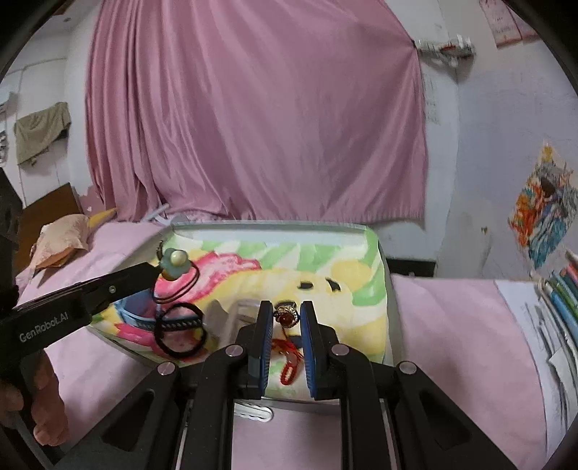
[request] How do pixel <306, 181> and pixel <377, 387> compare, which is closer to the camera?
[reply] pixel <377, 387>
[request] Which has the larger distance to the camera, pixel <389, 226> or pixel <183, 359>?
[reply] pixel <389, 226>
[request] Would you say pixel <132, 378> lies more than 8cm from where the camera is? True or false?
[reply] true
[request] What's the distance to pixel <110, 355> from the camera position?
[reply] 16.8cm
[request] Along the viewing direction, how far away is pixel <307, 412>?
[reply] 13.1cm
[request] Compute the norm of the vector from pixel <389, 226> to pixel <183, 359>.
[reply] 123.6cm
